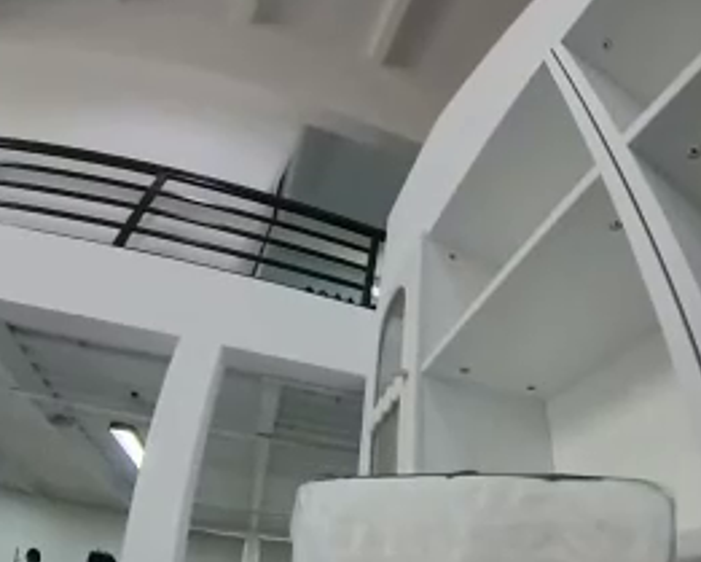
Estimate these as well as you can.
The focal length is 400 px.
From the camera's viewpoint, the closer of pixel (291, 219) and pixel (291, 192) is pixel (291, 219).
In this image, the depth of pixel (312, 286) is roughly 2.729 m.
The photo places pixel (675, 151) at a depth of 0.283 m.
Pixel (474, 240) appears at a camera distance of 0.777 m.
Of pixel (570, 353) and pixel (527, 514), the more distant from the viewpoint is pixel (570, 353).
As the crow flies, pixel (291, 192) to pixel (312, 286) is 1.546 m.
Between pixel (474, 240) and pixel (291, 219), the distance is 2.505 m.
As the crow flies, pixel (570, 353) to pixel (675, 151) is 0.317 m.
